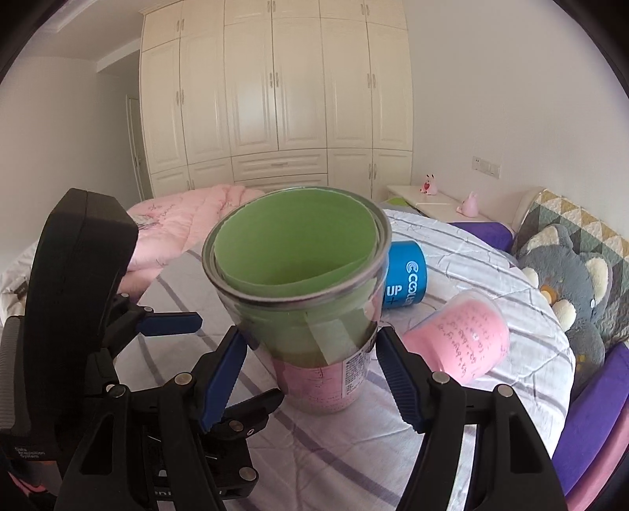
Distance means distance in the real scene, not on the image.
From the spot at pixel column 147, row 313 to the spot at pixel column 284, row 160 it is 194.2 centimeters.
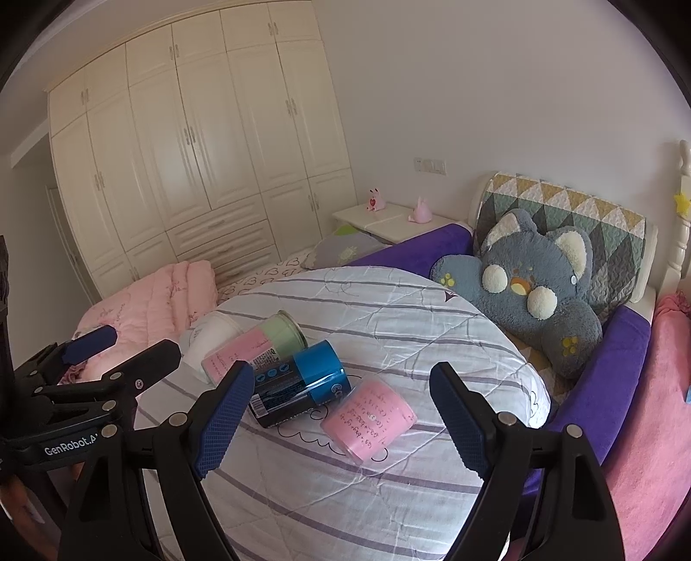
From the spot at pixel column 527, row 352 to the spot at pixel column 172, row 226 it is 219.7 centimeters.
